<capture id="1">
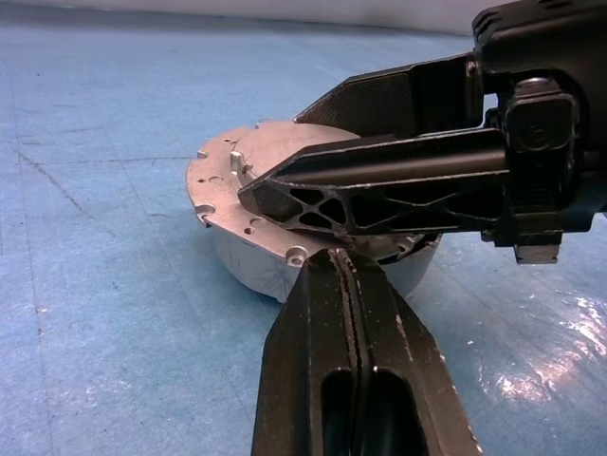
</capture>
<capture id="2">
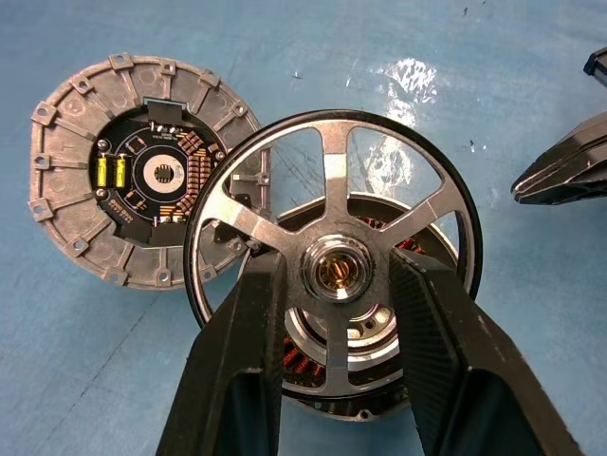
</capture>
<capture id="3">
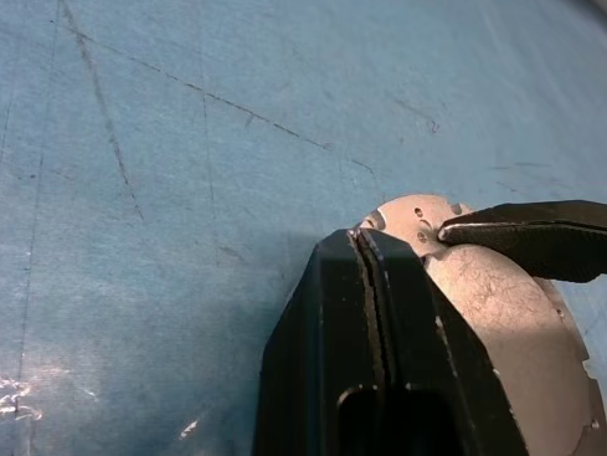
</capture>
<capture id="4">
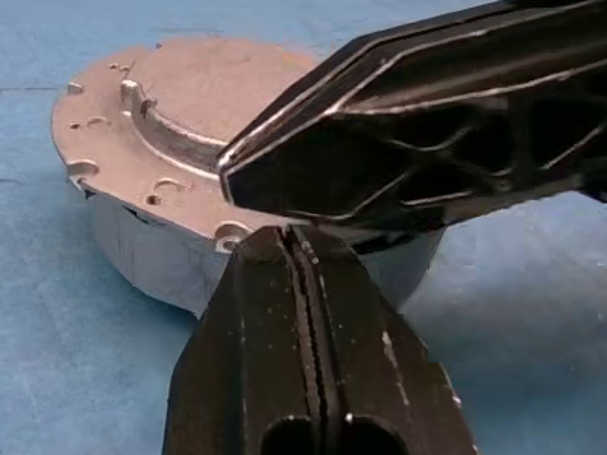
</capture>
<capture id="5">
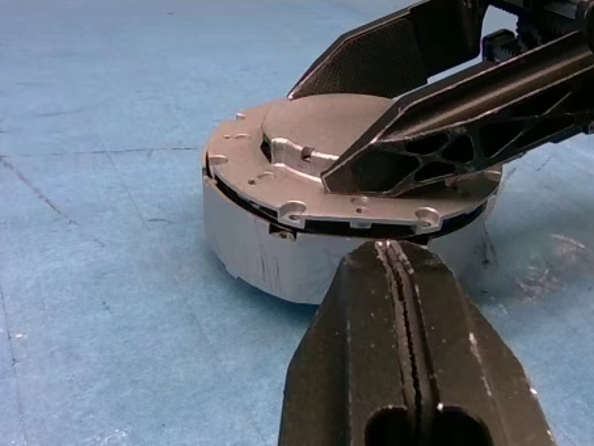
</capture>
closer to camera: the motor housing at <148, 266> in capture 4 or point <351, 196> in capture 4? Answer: Point <351, 196> in capture 4.
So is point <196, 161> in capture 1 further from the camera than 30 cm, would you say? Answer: Nope.
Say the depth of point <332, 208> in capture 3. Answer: Around 17.4 cm.
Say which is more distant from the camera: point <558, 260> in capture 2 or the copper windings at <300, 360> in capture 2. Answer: Point <558, 260> in capture 2.
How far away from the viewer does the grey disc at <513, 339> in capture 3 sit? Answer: Around 11.8 cm.
